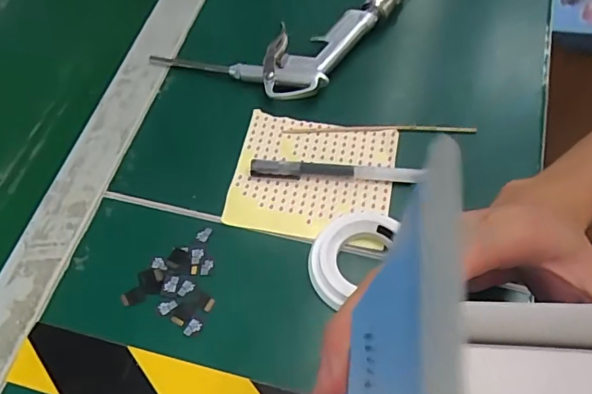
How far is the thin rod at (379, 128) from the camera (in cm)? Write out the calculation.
Edges: (282, 129), (476, 130)
Physical size ≈ 14.6 cm
Size in pixels = √((476 - 282)² + (130 - 129)²) = 194 px
Focal length ≈ 490 px
Distance = focal length × physical size / size in pixels = 490 × 14.6 / 194 = 36.9 cm
